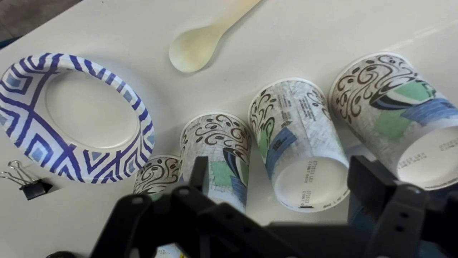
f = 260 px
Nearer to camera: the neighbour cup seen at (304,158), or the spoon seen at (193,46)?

the neighbour cup

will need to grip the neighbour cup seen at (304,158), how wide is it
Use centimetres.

6.4 cm

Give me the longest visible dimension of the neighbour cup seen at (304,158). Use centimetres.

13.2 cm

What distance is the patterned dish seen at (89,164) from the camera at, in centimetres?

31.0 cm

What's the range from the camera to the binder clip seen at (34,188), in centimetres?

34.6 cm

